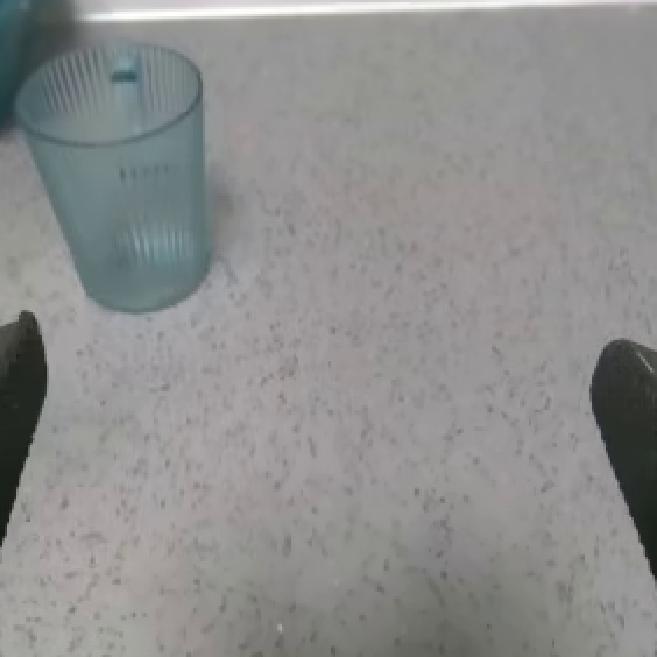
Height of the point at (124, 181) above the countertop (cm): 8.5
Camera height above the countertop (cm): 28.7
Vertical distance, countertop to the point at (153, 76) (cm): 9.4
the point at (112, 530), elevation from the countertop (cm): 0.0
